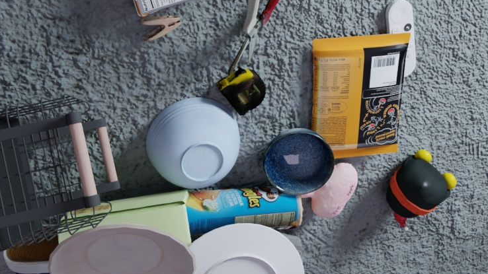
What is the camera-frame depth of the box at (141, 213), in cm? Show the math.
Edges: (101, 221), (191, 241)
Physical size across the view ≈ 13.5 cm
Apparent size = sqrt((191 - 101)^2 + (241 - 221)^2) = 92 px
Focal length ≈ 610 px
Distance from the camera = focal length * physical size / apparent size = 610 * 13.5 / 92 = 89.5 cm
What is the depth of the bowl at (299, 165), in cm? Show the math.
Edges: (263, 162), (334, 162)
Physical size across the view ≈ 11.7 cm
Apparent size = 334 - 263 = 71 px
Distance from the camera = focal length * physical size / apparent size = 610 * 11.7 / 71 = 100.5 cm
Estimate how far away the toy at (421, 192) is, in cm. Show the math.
Edges: (400, 225), (452, 173)
Physical size across the view ≈ 13.1 cm
Apparent size = sqrt((452 - 400)^2 + (225 - 173)^2) = 74 px
Distance from the camera = focal length * physical size / apparent size = 610 * 13.1 / 74 = 108.0 cm
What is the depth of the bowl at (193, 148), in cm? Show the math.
Edges: (145, 143), (240, 143)
Physical size across the view ≈ 14.5 cm
Apparent size = 240 - 145 = 95 px
Distance from the camera = focal length * physical size / apparent size = 610 * 14.5 / 95 = 93.1 cm
